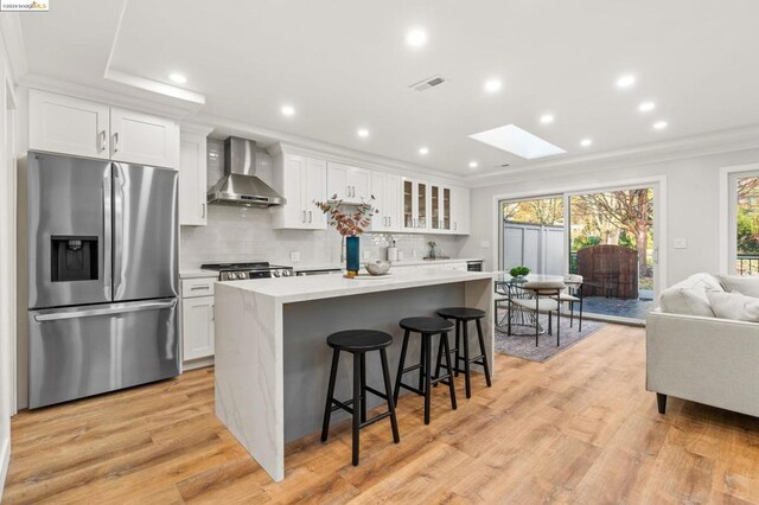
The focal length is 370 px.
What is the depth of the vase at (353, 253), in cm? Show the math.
Edge pixels: (353, 235), (353, 276)
True size ≈ 29.6 cm
Size in the image = 276 - 235 = 41 px
Depth = focal length × true size / size in the image = 370 × 29.6 / 41 = 267.1 cm
